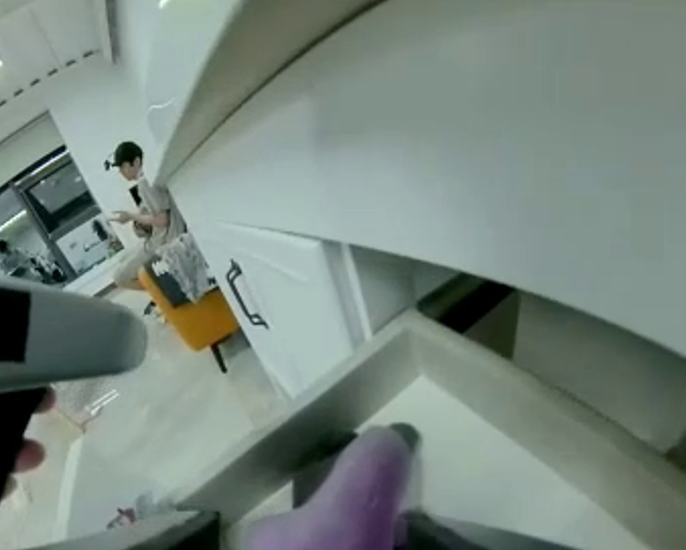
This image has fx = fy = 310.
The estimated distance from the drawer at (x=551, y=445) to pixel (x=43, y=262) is 203.7 inches.
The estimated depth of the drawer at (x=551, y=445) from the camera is 5.5 inches.
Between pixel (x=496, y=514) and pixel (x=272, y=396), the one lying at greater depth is pixel (x=272, y=396).
